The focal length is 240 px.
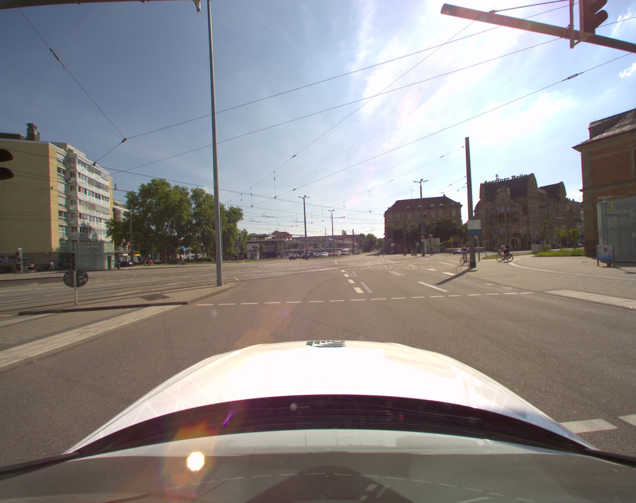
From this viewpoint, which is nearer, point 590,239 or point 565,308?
point 565,308

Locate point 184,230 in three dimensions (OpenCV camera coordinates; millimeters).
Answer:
(-32370, -4451, 55977)

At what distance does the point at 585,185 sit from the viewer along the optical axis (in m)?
23.4

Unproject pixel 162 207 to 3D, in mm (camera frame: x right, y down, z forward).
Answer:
(-35816, -9500, 53287)

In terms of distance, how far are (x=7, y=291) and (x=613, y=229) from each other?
37.9 m

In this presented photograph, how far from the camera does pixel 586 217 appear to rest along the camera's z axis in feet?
76.7

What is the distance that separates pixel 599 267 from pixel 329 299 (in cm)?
1627

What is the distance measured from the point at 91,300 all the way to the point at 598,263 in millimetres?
27804

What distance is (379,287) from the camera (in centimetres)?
1029

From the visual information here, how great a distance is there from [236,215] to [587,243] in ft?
247

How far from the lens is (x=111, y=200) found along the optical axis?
203 feet

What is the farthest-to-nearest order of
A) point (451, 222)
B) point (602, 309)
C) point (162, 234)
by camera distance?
1. point (451, 222)
2. point (162, 234)
3. point (602, 309)

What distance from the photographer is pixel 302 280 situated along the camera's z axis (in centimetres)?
1357

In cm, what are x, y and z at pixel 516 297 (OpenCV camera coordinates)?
(637, 152, 782)

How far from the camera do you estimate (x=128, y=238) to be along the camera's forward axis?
165ft

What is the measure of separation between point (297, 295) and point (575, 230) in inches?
2628

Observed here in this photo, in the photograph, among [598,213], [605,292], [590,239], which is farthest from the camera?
[590,239]

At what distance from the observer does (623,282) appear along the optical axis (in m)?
8.95

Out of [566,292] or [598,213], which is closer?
[566,292]

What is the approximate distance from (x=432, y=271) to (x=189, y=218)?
6020 cm

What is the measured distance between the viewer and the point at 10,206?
4109cm

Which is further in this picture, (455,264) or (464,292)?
(455,264)

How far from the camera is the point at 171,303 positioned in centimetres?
736
